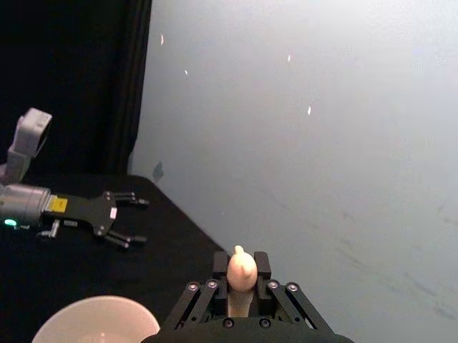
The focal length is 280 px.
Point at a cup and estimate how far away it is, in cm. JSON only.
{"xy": [94, 314], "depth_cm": 35.0}
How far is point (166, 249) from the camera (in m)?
0.614
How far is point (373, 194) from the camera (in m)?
0.418
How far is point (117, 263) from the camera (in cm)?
53.5
